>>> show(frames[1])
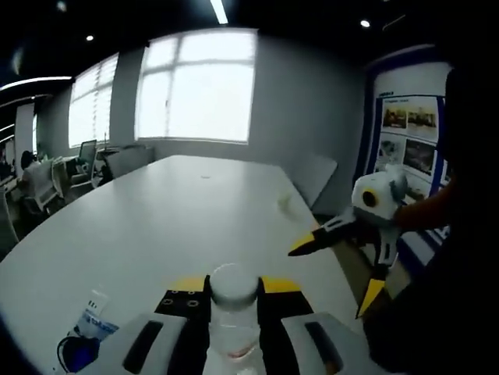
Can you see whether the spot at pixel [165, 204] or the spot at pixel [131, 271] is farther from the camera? That would be the spot at pixel [165, 204].
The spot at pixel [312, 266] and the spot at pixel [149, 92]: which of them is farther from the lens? The more distant is the spot at pixel [149, 92].
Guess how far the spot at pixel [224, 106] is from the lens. That's 1.73 m.
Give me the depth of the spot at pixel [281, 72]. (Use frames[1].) 1.45 m, roughly.
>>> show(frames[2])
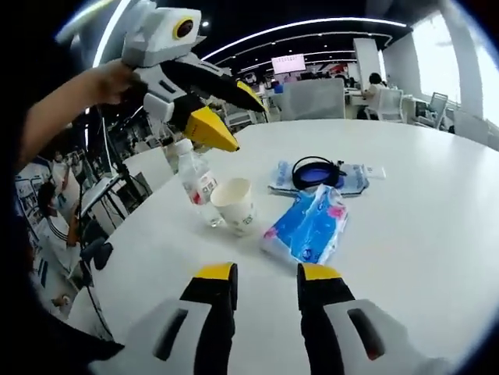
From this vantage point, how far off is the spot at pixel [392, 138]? The spot at pixel [392, 138] sits about 0.51 m away.
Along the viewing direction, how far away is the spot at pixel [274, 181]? Estimated at 0.39 m.
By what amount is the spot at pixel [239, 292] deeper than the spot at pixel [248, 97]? It's 0.03 m farther away.
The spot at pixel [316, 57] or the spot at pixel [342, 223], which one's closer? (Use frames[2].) It looks like the spot at pixel [342, 223] is nearer.
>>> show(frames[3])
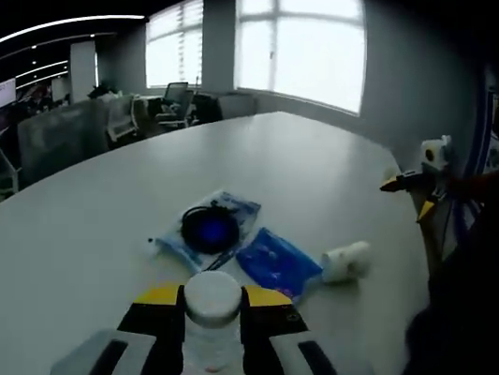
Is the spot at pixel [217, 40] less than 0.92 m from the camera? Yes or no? no
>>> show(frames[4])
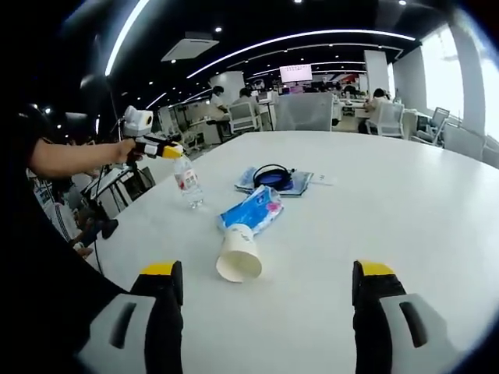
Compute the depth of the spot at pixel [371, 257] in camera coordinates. 0.23 m, roughly.
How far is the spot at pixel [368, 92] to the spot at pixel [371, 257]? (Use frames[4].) ~5.52 m
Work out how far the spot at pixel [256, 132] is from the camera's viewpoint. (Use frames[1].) Around 1.80 m.
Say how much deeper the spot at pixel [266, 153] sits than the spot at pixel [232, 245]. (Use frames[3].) 0.38 m, approximately.
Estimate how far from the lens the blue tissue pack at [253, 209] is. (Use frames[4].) I'd say 0.36 m.
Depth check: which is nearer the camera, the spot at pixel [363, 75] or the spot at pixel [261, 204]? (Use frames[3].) That would be the spot at pixel [261, 204].
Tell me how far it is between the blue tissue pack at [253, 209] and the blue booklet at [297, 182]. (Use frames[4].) The distance is about 0.16 m.
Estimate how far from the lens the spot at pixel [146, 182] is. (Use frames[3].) It's roughly 0.51 m from the lens.
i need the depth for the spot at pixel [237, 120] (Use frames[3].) Depth: 1.11 m.
